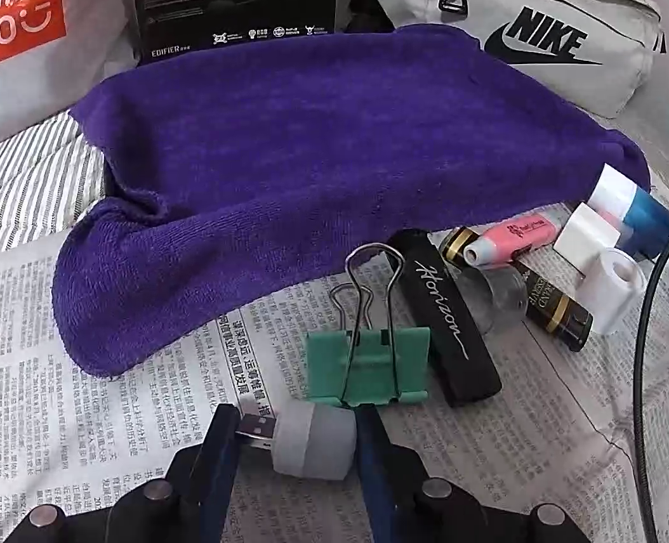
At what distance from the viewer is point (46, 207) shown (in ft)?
0.626

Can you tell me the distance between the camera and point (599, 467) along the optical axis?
11.0cm

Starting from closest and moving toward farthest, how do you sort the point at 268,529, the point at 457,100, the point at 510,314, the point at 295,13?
the point at 268,529 < the point at 510,314 < the point at 457,100 < the point at 295,13

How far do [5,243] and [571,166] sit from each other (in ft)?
1.124

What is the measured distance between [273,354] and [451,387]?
6.5 cm

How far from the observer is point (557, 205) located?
0.220m

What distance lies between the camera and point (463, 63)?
0.327 m

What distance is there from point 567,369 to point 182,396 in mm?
155

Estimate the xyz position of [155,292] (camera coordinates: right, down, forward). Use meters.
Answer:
(-0.062, 0.006, 0.125)

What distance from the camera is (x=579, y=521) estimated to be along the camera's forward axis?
3.77 inches

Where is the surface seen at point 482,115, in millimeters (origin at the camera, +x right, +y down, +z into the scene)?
(119, -126, 280)

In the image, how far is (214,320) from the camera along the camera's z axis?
0.146 metres

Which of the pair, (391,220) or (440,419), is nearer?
(440,419)

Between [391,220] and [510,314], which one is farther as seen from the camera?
[391,220]

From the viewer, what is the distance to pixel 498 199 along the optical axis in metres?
0.188

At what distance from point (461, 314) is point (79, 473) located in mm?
151

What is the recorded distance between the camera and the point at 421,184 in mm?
159

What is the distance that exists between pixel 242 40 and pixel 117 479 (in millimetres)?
408

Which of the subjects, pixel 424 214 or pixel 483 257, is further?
pixel 424 214

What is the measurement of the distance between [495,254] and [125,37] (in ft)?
1.269

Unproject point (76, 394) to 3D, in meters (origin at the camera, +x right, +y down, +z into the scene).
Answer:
(-0.096, 0.044, 0.117)

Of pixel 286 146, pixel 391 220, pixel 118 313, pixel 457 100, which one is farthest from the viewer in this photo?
pixel 457 100

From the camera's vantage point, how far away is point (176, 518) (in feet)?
0.201
